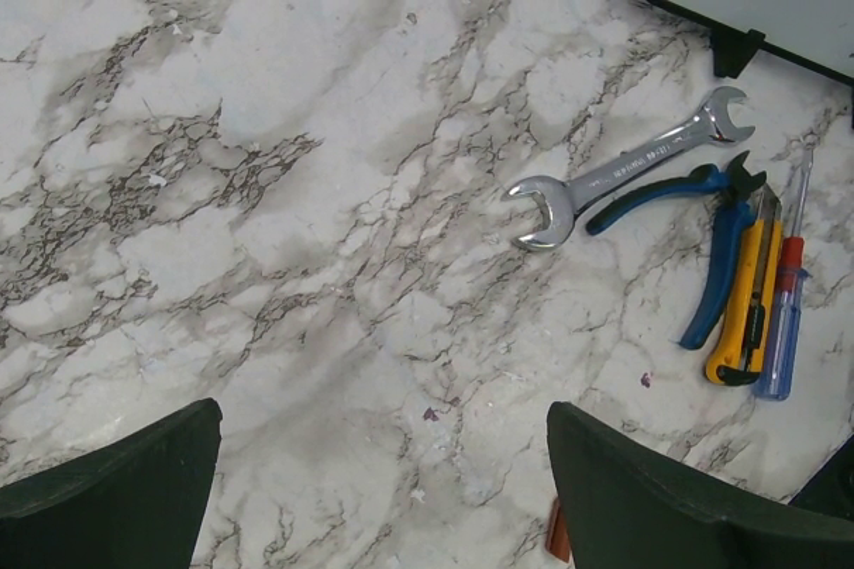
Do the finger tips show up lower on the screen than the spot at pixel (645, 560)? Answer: No.
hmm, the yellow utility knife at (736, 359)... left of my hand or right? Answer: Right.
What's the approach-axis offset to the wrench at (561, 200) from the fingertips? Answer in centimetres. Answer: 21.4 centimetres.
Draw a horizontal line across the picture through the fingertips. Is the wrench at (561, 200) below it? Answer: No.
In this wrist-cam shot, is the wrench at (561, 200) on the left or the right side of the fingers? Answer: Right.
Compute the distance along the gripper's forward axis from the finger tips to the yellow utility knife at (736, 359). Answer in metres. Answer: 0.147 metres.
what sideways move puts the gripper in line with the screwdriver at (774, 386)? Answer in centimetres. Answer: Right by 26.0 centimetres.
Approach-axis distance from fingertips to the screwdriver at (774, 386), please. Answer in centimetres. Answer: 13.8 centimetres.
